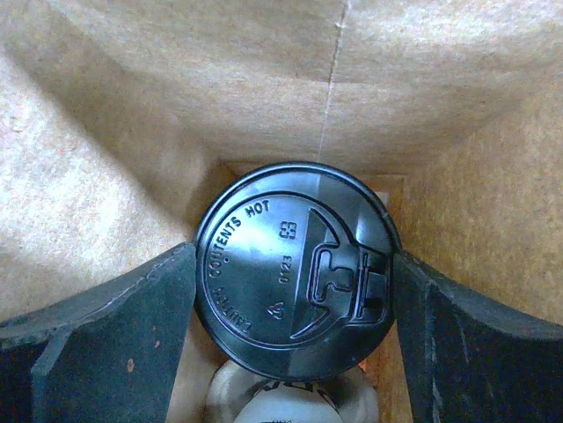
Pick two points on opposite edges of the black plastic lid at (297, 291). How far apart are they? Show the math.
Actual size ≈ 8.0 cm
Edges: (297, 162), (297, 380)
Size in the image = 380 − 162 = 218 px
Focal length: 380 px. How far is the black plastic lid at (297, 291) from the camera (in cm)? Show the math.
Depth = focal length × actual size ÷ size in the image = 380 × 8.0 ÷ 218 = 13.9 cm
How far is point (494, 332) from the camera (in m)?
0.064
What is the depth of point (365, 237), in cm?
14.3
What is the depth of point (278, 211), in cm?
14.5
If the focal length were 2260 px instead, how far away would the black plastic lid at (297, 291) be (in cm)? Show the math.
Depth = focal length × actual size ÷ size in the image = 2260 × 8.0 ÷ 218 = 82.9 cm
